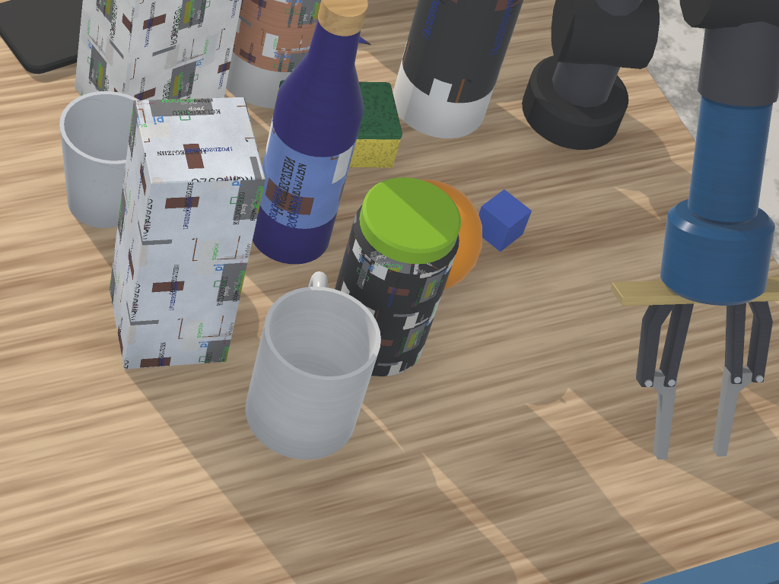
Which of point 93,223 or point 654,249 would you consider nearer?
point 93,223

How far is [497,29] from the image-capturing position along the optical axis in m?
1.38

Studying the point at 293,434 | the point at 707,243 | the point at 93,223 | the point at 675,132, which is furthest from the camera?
the point at 675,132

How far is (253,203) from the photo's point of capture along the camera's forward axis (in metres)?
1.16

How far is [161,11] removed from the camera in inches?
51.49

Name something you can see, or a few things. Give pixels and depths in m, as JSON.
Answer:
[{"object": "mug", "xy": [318, 347], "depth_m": 1.269}, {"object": "cube", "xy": [503, 220], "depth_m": 1.382}]

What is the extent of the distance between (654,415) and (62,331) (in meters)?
0.42

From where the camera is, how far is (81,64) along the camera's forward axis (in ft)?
4.57

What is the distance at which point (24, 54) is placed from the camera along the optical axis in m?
1.42

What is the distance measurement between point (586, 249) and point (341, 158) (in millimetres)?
239

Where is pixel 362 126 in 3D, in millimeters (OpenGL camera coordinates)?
(-20, 125, -1399)

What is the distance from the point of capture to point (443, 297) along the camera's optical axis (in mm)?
1359

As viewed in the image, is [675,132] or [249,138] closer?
[249,138]

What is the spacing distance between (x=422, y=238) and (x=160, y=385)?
0.691ft

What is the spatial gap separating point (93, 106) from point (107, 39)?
5.8 centimetres

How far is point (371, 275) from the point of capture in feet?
4.00

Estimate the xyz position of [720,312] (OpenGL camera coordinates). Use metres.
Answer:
(0.251, -0.016, -1.404)

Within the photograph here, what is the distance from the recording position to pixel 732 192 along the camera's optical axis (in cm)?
110.6
